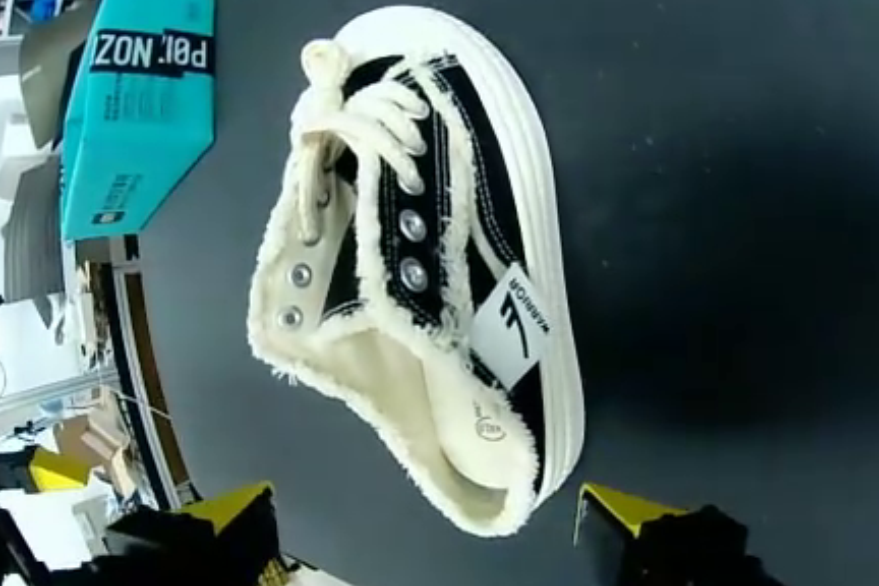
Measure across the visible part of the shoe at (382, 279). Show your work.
Actual span ≈ 13.1 cm
Edge pixels: (251, 297), (560, 255)
Span in pixels = √((560 - 251)² + (297 - 255)²) = 312 px
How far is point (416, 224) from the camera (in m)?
0.139
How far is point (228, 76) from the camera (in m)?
0.351
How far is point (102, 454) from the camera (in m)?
1.212
